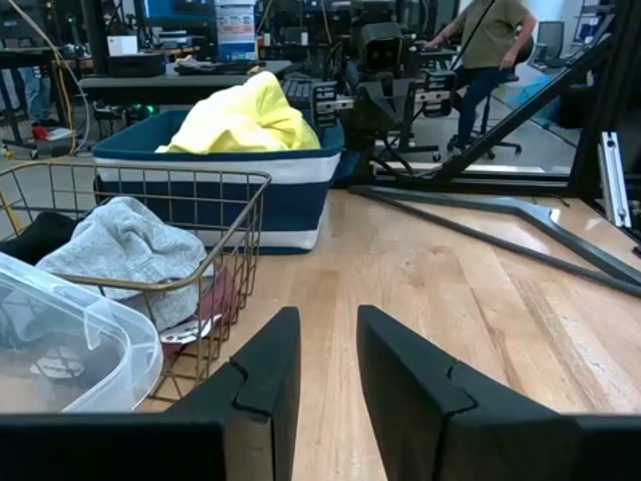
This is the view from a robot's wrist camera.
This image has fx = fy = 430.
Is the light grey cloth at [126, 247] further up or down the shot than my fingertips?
Up
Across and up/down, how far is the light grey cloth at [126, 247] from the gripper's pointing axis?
Left: 0.143 m; down: 0.069 m
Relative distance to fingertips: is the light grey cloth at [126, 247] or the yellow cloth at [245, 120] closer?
The light grey cloth
